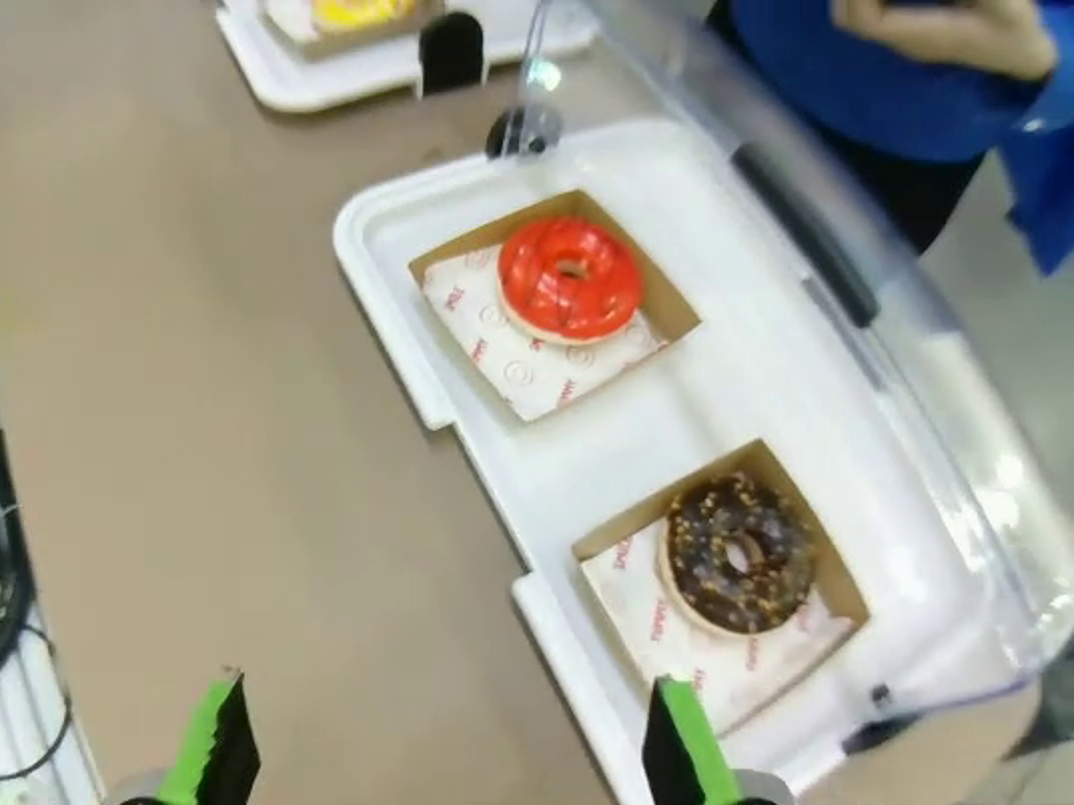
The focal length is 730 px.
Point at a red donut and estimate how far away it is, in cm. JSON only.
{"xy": [568, 279], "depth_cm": 42.3}
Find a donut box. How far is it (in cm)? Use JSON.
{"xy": [738, 675], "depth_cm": 38.1}
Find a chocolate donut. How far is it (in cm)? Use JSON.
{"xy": [734, 515], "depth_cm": 38.3}
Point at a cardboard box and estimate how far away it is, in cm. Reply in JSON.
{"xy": [297, 31], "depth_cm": 54.9}
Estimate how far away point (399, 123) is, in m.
0.518
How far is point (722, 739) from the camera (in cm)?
36.8
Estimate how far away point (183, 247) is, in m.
0.473
